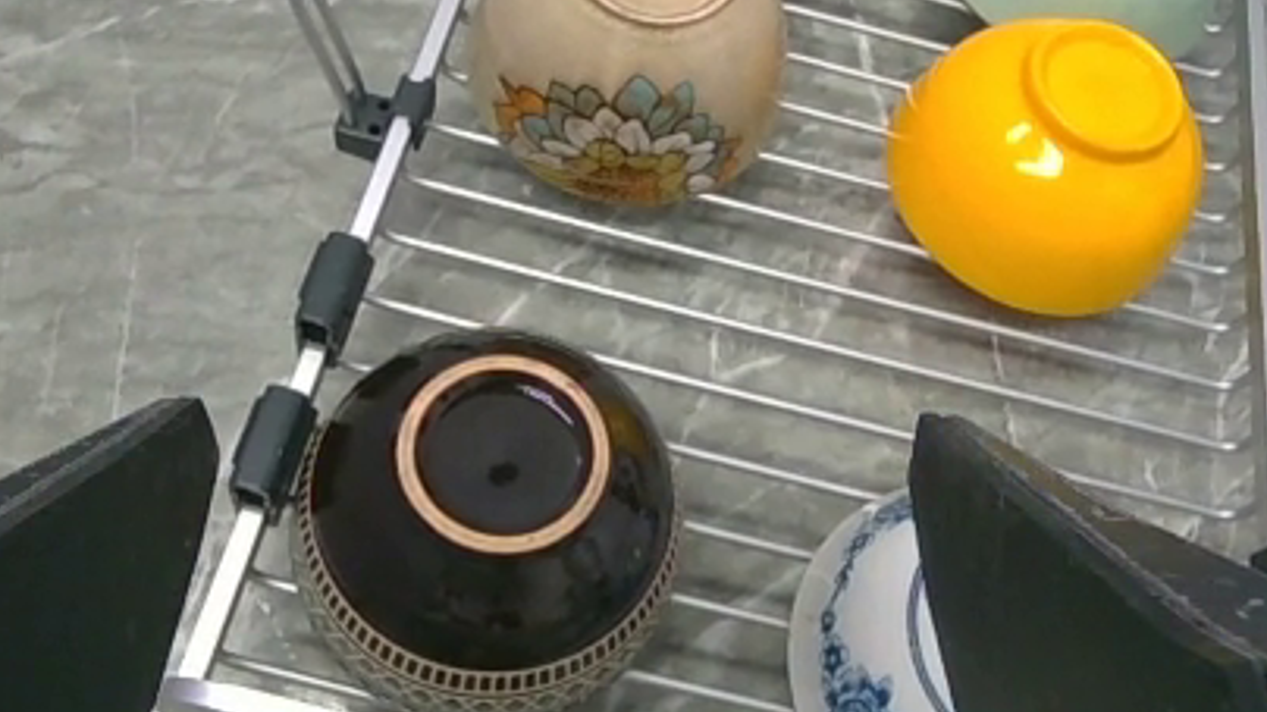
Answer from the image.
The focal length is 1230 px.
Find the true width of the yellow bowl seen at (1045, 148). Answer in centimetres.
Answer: About 10.1 cm across.
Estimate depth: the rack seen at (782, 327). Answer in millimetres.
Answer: 456 mm or so.
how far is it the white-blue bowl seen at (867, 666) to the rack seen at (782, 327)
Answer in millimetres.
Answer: About 159 mm apart.
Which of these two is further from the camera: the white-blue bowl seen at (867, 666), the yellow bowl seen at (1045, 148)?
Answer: The yellow bowl is more distant.
